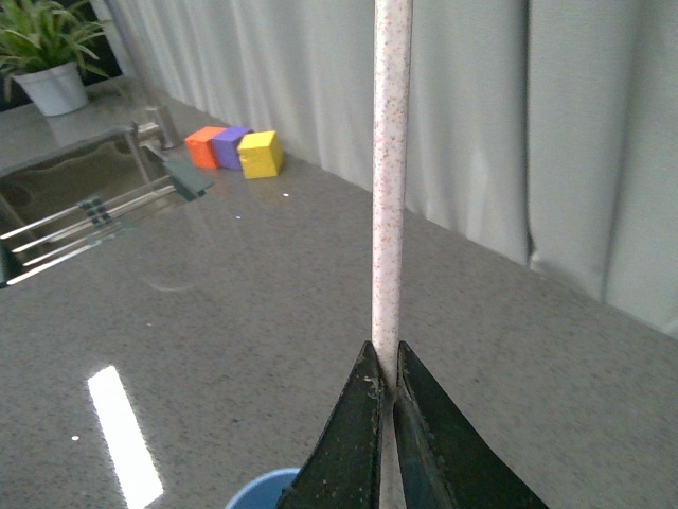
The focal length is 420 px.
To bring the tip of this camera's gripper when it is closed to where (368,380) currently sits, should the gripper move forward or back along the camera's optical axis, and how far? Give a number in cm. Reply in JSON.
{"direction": "back", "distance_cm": 1.7}

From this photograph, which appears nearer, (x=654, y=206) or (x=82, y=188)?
(x=654, y=206)

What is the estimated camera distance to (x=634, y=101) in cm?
32.1

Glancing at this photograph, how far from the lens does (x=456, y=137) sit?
476 mm

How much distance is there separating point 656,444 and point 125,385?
475 millimetres

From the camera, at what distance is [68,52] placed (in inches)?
49.53

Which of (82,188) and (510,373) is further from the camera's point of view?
(82,188)

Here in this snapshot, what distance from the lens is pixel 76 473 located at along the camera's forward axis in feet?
1.202

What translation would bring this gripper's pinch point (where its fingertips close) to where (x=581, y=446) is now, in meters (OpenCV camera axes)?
(0.175, 0.119, 0.215)

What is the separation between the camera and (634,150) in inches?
13.52

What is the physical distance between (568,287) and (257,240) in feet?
1.319

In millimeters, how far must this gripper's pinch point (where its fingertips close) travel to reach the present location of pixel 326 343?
344

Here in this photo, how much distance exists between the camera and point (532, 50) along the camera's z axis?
0.338m

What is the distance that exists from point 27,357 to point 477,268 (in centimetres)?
54.1

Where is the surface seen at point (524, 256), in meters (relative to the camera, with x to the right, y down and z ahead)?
(0.208, -0.004, 0.473)

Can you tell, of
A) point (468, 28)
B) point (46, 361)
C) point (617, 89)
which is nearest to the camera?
point (617, 89)

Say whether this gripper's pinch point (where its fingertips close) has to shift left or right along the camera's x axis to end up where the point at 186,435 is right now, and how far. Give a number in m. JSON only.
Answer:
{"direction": "left", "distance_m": 0.146}

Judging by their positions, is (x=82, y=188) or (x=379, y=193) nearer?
(x=379, y=193)

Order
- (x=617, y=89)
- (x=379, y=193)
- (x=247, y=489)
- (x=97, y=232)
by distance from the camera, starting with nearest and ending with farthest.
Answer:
(x=379, y=193) < (x=247, y=489) < (x=617, y=89) < (x=97, y=232)

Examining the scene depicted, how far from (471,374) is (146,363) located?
1.112 ft

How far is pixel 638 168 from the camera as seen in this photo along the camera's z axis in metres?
0.349

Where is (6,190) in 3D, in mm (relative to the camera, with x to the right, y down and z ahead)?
(-799, -166, 1003)

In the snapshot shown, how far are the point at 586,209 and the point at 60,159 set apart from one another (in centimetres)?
118.6

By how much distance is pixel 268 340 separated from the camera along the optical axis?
454 mm

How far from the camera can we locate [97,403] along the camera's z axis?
1.392 feet

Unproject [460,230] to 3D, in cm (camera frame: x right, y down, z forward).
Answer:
(15.7, -3.7, 54.7)
